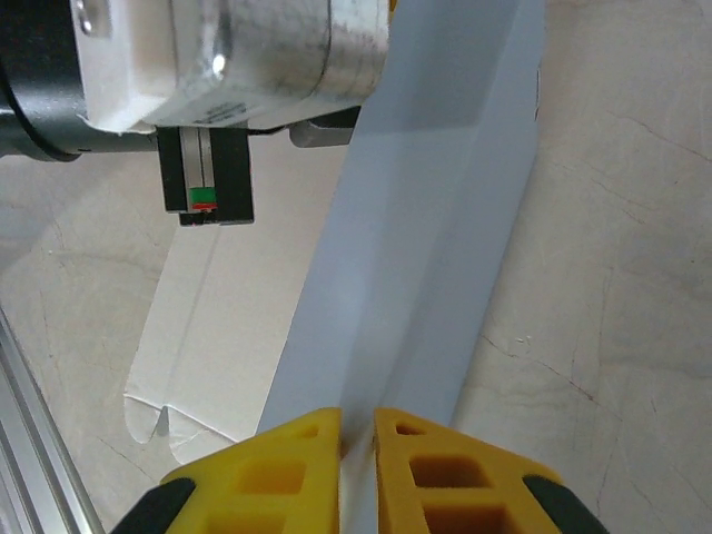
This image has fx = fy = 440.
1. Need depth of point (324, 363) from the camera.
9.7 cm
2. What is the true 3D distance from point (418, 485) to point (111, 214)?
31.4 cm
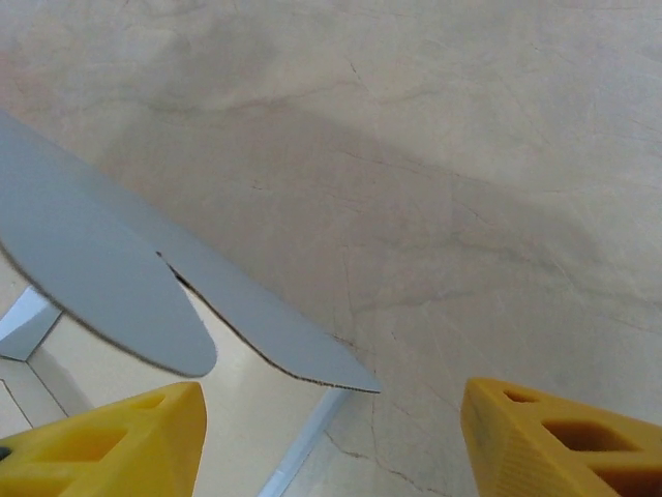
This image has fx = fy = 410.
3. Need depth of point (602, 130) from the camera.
22.8 cm
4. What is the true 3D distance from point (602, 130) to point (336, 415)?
21.5 cm
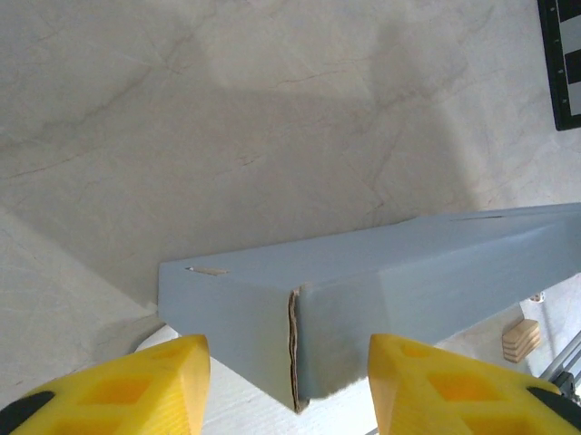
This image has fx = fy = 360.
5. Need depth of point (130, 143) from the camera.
18.8 cm
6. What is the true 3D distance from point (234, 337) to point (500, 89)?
43.9 cm
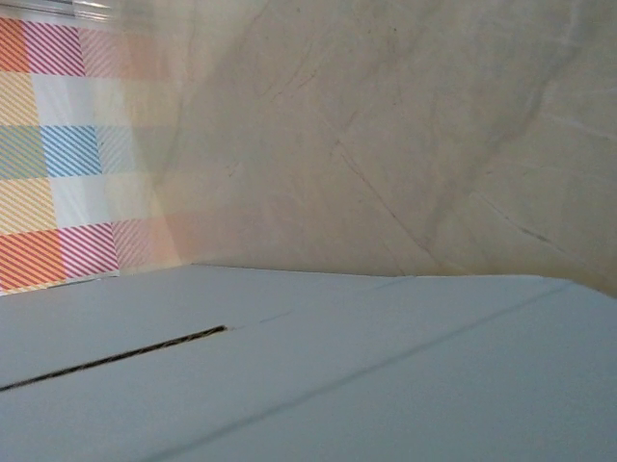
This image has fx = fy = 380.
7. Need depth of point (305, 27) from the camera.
11.7 cm
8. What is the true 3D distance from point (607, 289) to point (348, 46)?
8.2 cm
